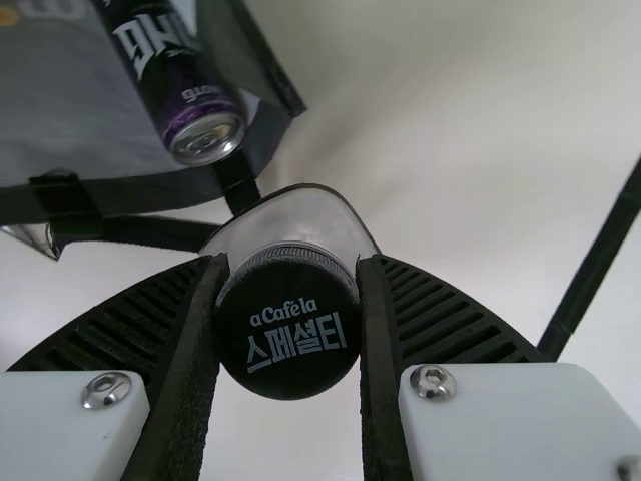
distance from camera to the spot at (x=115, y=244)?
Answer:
I'd say 33.5 centimeters.
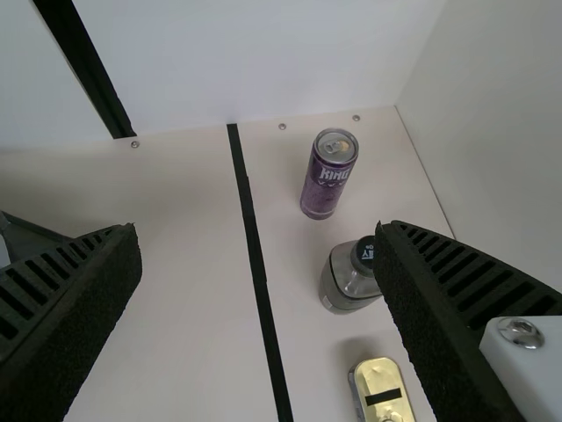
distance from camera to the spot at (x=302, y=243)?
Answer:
I'd say 51.9 centimeters.
